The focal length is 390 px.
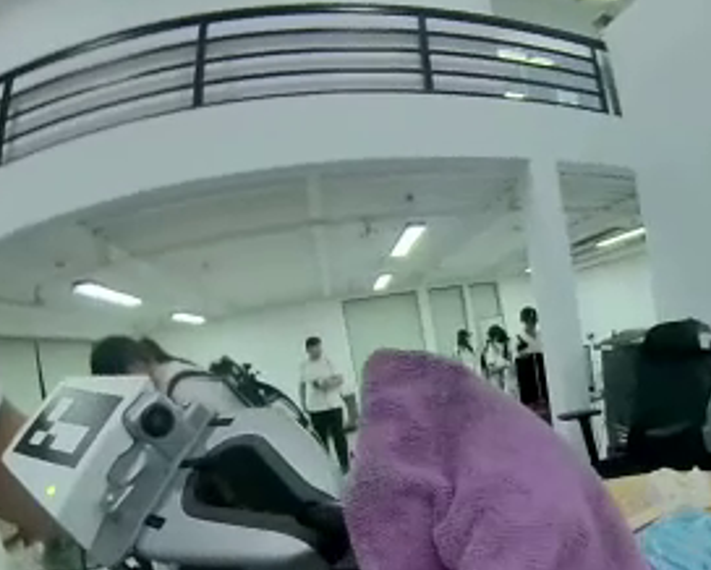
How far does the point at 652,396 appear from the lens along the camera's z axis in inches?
58.61

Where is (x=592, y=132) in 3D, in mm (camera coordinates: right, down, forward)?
(1650, -1250, 2620)

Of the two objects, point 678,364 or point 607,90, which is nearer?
point 678,364

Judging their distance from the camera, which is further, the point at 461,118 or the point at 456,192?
the point at 456,192

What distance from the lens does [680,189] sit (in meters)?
2.11

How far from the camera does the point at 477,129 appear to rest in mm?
2559

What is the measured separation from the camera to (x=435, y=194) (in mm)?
3721

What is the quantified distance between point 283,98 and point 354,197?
3.956ft

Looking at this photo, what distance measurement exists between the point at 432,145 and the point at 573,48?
6.036ft

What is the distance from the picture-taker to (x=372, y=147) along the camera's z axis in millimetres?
2506

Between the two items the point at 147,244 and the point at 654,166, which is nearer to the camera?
the point at 654,166

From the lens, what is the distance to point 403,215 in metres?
4.03

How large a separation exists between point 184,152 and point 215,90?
0.55 metres

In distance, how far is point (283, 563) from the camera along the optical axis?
5.34 inches

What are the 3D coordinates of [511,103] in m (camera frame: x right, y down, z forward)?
(0.982, -1.313, 2.606)

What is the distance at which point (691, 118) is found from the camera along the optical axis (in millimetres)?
1970

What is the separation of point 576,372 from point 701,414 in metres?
1.10
